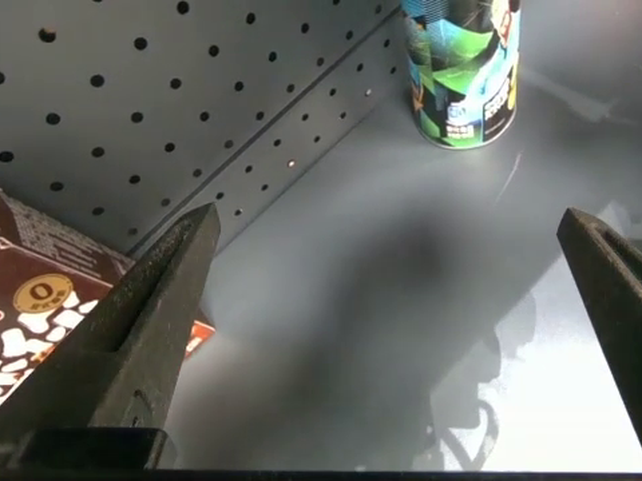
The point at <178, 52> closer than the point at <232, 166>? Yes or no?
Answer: yes
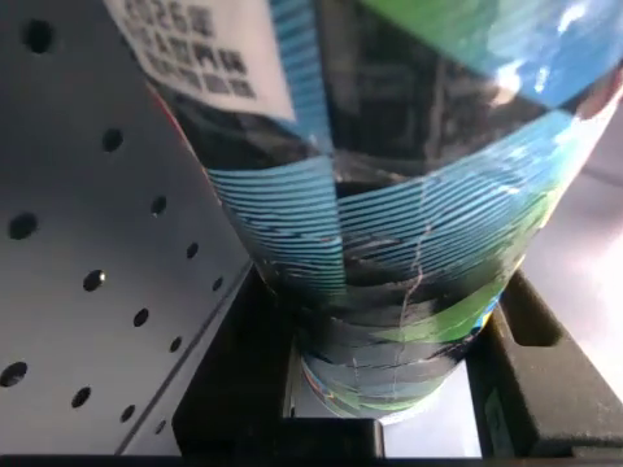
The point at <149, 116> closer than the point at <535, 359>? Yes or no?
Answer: no
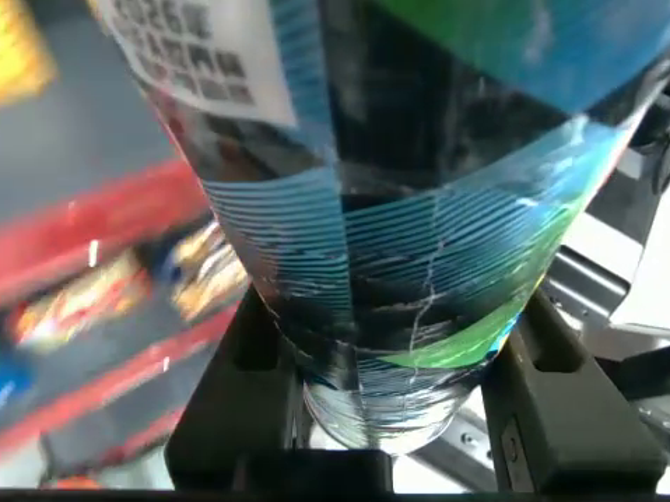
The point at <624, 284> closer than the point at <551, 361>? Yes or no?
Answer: no
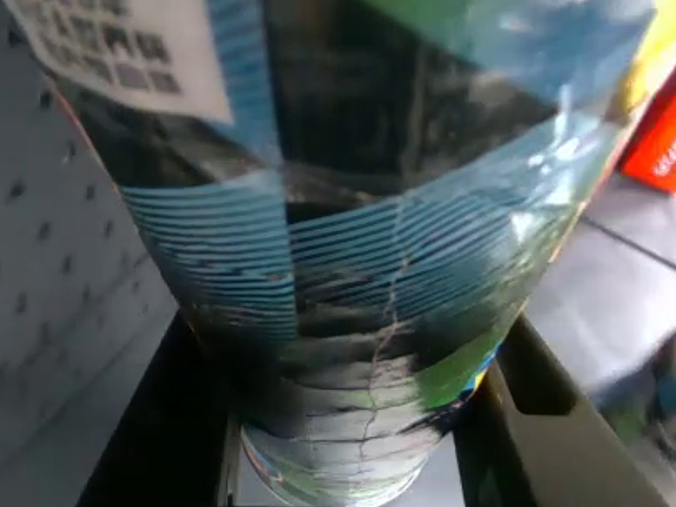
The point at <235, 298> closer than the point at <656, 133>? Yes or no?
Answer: yes
